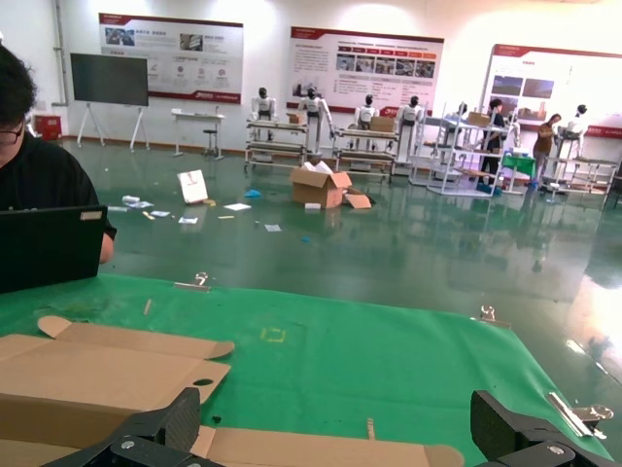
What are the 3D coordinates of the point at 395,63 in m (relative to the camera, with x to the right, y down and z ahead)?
(1.233, -2.589, 5.696)

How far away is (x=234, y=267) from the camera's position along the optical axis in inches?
107.64

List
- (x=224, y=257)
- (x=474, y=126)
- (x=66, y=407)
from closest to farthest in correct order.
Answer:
(x=66, y=407), (x=224, y=257), (x=474, y=126)

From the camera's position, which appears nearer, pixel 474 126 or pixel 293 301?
pixel 293 301

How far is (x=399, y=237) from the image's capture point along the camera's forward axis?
3.701 metres

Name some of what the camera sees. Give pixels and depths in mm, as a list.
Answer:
- glossy-floored hall (389, 234): 3745 mm

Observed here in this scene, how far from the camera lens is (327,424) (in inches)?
18.13

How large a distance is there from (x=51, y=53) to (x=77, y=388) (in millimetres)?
7392

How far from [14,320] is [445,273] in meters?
2.811

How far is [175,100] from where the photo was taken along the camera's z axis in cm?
624.5

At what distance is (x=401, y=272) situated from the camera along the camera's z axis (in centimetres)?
291.4

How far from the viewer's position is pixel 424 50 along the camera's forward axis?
18.324ft

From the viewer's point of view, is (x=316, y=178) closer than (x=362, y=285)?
No

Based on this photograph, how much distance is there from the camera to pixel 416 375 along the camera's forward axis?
569mm

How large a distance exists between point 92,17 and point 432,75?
537.2cm

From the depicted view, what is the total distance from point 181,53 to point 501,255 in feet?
18.244

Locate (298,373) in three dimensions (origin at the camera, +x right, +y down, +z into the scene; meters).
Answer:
(-0.020, 0.198, 0.549)

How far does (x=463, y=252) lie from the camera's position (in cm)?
345.8
